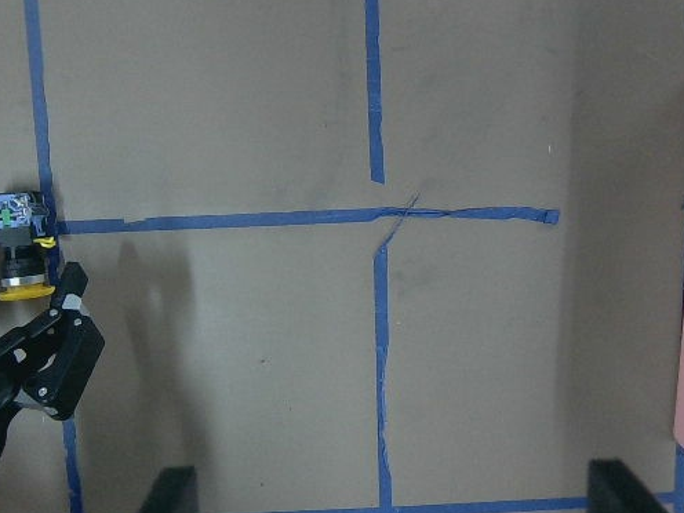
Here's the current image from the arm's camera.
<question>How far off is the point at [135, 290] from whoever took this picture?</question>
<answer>19 in</answer>
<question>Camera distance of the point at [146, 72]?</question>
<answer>18 in</answer>
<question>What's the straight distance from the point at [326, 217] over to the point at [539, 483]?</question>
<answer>11 in</answer>
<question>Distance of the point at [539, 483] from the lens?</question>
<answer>20 in</answer>
